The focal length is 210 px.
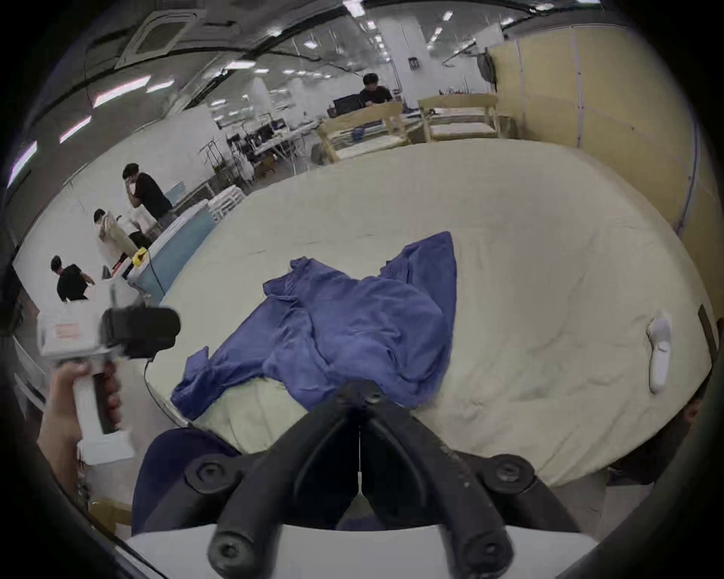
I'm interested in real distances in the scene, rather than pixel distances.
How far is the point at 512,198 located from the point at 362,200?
15.84 inches

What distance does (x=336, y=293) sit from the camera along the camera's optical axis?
35.4 cm

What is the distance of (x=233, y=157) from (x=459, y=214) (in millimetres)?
5719

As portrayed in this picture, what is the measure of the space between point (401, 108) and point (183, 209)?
392.0cm

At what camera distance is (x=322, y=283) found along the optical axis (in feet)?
1.244

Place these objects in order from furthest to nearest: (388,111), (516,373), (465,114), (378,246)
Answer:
(465,114) → (388,111) → (378,246) → (516,373)

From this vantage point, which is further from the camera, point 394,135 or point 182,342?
point 394,135

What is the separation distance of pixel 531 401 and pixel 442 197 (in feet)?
1.529

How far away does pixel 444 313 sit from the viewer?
0.280 metres

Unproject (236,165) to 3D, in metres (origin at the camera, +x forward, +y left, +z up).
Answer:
(4.079, 3.088, 3.053)

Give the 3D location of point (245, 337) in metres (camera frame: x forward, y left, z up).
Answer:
(0.355, 0.218, -0.088)

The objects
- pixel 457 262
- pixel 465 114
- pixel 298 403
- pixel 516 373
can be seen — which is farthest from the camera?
pixel 465 114

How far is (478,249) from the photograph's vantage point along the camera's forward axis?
1.106 ft

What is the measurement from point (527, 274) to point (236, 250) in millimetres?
795

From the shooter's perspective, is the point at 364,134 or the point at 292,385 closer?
the point at 292,385

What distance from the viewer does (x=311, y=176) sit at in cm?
93.6

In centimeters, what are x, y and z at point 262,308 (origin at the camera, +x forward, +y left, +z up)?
(39.0, 19.6, -3.5)

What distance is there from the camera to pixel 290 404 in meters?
0.264

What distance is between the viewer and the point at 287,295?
39.4cm

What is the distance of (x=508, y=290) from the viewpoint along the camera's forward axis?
0.892 feet

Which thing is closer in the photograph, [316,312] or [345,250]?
[316,312]

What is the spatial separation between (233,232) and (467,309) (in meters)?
0.897

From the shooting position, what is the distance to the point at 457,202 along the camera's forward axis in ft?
1.448
